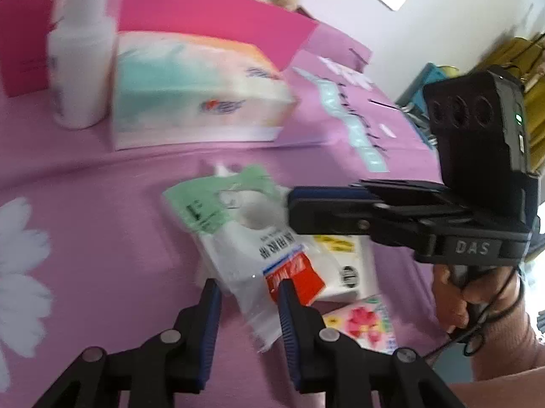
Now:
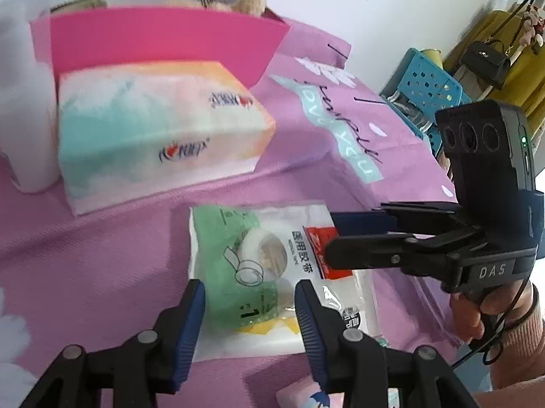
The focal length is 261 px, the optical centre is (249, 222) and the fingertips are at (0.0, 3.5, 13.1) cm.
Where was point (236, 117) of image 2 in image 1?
[268, 88]
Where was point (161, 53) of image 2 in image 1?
[207, 29]
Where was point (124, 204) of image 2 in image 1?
[161, 146]
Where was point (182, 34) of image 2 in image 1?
[226, 16]
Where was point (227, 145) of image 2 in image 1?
[257, 111]
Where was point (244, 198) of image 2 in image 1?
[263, 163]
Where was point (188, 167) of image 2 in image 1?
[222, 123]
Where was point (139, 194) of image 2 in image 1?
[175, 140]
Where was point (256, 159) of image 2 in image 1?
[278, 130]
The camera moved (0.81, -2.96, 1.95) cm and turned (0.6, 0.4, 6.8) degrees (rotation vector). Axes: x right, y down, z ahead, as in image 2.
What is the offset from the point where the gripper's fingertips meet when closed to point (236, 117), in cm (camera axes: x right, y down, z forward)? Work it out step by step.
In image 1: (268, 88)
Lens distortion: too large to triangulate
Estimated depth: about 13.9 cm
Right of the camera: about -0.7 cm
Down from the camera: about -5.9 cm
From the fingertips = (right, down, depth) - fingertips = (-0.7, -5.9, 13.9) - (0.0, 3.5, 13.1) = (-0.7, -9.4, 0.8) cm
Between the fingers? no
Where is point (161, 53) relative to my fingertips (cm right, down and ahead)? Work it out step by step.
In image 1: (207, 29)
Lens distortion: too large to triangulate
Estimated depth: about 14.7 cm
Right of the camera: about -6.2 cm
Down from the camera: about -11.9 cm
From the fingertips = (right, down, depth) - fingertips = (-6.2, -11.9, 14.7) - (0.0, 3.5, 13.1) = (-6.2, -15.4, 1.6) cm
Between the fingers? no
